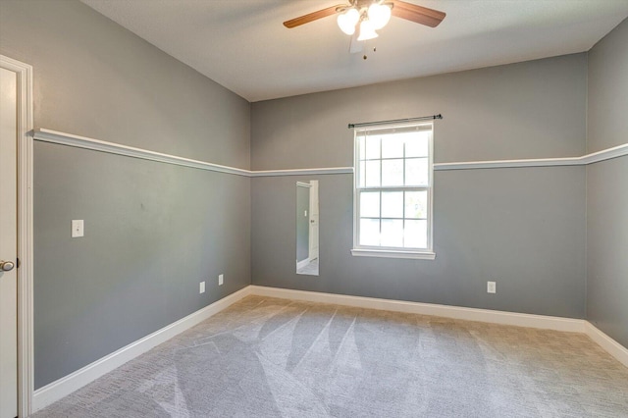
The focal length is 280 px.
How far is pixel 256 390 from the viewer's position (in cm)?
198

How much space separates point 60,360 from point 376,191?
3205 mm

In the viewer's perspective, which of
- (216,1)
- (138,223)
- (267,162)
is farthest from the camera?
(267,162)

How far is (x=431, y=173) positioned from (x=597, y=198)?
4.77 feet

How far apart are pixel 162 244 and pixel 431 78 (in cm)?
336

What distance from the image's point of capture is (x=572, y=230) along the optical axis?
9.30 feet

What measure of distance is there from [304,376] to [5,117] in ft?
8.28

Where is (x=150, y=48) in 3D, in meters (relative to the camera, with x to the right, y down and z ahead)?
(-1.47, -1.45, 2.57)

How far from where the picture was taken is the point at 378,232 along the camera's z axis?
3.53 metres

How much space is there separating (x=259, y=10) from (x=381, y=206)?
2359 mm

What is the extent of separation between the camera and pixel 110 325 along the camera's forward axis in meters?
2.23

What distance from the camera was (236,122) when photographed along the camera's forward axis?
12.4 ft

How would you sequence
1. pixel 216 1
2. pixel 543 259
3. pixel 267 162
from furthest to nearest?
pixel 267 162 > pixel 543 259 > pixel 216 1

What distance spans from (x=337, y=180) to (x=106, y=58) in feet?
8.24

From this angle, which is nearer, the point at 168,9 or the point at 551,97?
the point at 168,9

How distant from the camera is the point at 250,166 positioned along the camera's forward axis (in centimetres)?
408

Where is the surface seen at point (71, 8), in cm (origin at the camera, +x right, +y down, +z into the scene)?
(-168, -139, 197)

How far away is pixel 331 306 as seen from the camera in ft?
11.7

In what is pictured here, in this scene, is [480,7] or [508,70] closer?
[480,7]

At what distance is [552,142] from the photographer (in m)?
2.86

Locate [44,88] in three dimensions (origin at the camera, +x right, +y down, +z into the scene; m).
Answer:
(-1.74, -0.78, 1.84)

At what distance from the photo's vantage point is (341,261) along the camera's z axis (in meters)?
3.64
